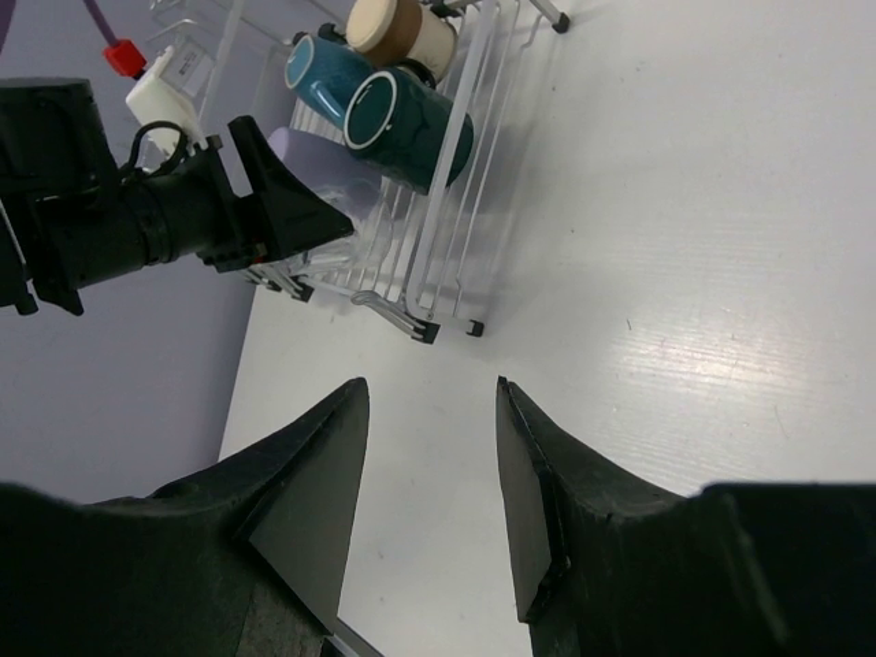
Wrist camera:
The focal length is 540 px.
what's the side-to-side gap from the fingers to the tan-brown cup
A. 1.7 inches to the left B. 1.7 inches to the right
A. 1.7 inches to the left
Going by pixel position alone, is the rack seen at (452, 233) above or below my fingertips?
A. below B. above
B. above
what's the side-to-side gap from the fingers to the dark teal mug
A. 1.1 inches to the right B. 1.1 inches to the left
B. 1.1 inches to the left
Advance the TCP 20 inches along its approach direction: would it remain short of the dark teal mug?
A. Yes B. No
B. No
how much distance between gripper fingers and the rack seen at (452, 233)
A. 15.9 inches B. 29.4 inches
A. 15.9 inches
